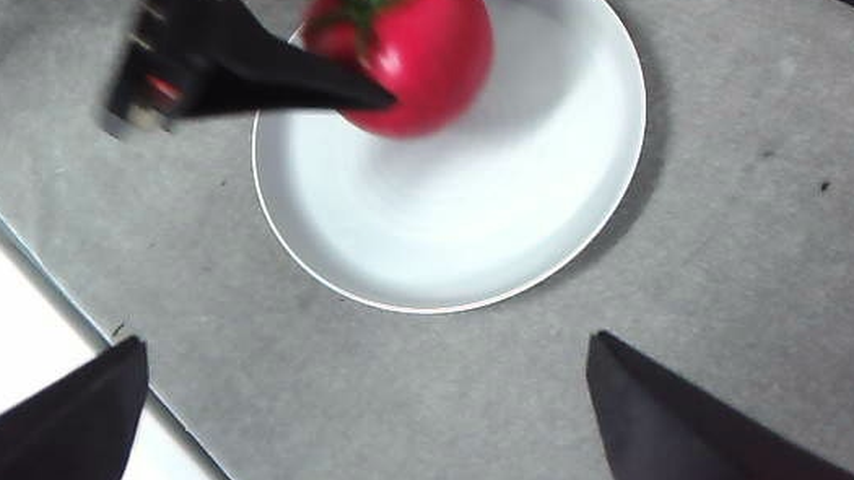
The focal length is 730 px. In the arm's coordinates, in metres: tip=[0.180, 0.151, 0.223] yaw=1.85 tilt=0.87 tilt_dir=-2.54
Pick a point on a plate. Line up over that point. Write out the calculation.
Plate: at (550, 202)
Spot straight below the gripper: (541, 456)
Gap right in the picture ≈ 0.015 m
Gap up in the picture ≈ 0.105 m
Picture right, in the arm's axes = (cos(yaw), sin(yaw)) = (cos(1.85), sin(1.85)) = (-0.276, 0.961)
Picture up, in the arm's axes = (-sin(yaw), cos(yaw)) = (-0.961, -0.276)
Move = gap right × picture right + gap up × picture up = 0.015 × (-0.276, 0.961) + 0.105 × (-0.961, -0.276) = (-0.105, -0.015) m
Goal = tip + move = (0.180, 0.151) + (-0.105, -0.015) = (0.075, 0.136) m
Distance to move = √((-0.105)² + (-0.015)²) = 0.106 m
Lined up already (within 0.02 m)? 0.106 ≥ 0.02, so no
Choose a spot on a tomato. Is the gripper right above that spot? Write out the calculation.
Tomato: at (404, 38)
Spot straight below the gripper: (541, 456)
Gap right in the picture ≈ -0.024 m
Gap up in the picture ≈ 0.141 m
Picture right, in the arm's axes = (cos(yaw), sin(yaw)) = (cos(1.85), sin(1.85)) = (-0.276, 0.961)
Picture up, in the arm's axes = (-sin(yaw), cos(yaw)) = (-0.961, -0.276)
Move = gap right × picture right + gap up × picture up = -0.024 × (-0.276, 0.961) + 0.141 × (-0.961, -0.276) = (-0.129, -0.062) m
Goal = tip + move = (0.180, 0.151) + (-0.129, -0.062) = (0.051, 0.089) m
Distance to move = √((-0.129)² + (-0.062)²) = 0.143 m
Lined up (within 0.02 m)? 0.143 ≥ 0.02, so no
